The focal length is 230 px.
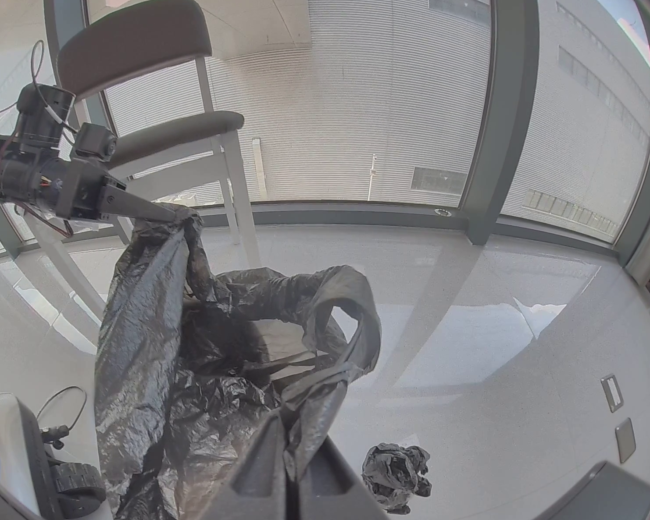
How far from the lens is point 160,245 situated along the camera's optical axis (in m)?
0.17

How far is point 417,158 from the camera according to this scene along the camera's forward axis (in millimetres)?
807

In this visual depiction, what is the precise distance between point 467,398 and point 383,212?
2.179 ft

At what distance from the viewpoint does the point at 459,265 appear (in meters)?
0.72

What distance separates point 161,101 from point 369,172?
0.83 m

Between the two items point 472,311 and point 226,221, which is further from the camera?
point 226,221

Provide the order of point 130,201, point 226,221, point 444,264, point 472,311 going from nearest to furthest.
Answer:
point 130,201 → point 472,311 → point 444,264 → point 226,221

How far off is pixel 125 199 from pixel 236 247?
0.64m

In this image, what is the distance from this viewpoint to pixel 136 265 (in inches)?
6.10

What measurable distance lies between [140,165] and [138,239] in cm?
14.6

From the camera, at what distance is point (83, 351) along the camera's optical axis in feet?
1.27

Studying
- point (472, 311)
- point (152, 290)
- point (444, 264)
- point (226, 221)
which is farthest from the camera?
point (226, 221)

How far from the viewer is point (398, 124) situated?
736mm

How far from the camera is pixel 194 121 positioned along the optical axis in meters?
0.24

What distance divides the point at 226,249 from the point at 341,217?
1.446 ft

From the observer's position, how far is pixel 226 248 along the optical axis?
2.509 feet

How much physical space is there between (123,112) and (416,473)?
4.299 feet

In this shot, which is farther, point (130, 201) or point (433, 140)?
point (433, 140)

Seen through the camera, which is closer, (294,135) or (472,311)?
(472,311)

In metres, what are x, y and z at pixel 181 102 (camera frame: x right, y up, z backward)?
(-0.488, 0.594, -0.636)

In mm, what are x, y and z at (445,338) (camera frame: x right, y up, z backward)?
(299, -180, -503)

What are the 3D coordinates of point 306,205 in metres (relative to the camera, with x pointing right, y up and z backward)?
(-0.070, 0.214, -0.881)

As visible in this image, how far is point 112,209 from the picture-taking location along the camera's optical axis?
0.483 feet
